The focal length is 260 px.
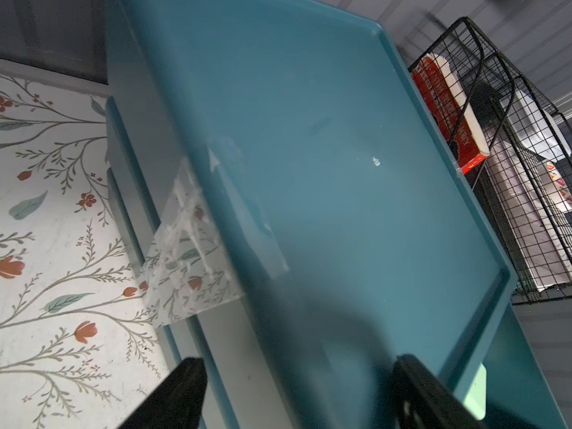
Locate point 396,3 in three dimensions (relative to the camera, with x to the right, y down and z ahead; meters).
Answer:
(0.130, -0.231, 0.307)

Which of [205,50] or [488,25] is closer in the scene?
[205,50]

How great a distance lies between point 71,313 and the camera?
0.727 ft

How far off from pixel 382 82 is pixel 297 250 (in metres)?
0.140

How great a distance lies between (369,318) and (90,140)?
1.028 ft

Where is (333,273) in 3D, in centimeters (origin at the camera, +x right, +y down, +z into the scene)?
(1.7, 2.0, 9.2)

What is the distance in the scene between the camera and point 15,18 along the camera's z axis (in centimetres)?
25.3

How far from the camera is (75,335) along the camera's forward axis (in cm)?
21.8

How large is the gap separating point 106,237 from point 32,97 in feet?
0.484

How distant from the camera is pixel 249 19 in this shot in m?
0.121

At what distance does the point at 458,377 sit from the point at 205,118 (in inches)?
5.17

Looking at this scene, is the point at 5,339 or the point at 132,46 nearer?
the point at 132,46

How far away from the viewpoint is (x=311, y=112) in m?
0.122

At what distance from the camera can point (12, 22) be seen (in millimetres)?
255

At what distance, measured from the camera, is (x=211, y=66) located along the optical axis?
97mm

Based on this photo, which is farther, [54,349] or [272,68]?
[54,349]

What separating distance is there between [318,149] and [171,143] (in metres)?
0.059

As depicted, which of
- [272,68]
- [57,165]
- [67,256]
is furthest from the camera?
[57,165]

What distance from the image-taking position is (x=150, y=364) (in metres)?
0.236

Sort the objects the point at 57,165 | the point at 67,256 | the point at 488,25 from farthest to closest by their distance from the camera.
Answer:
the point at 488,25 → the point at 57,165 → the point at 67,256

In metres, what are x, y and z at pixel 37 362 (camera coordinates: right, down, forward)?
(-0.189, 0.105, 0.202)

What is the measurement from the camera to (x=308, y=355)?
6.7 centimetres

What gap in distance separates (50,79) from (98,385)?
281 mm
